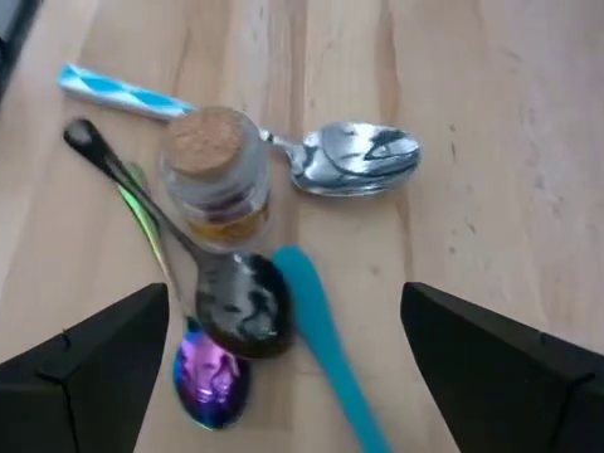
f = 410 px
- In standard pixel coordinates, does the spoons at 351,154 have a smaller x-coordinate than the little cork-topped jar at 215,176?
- no
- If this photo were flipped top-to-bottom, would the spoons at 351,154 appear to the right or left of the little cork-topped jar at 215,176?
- right
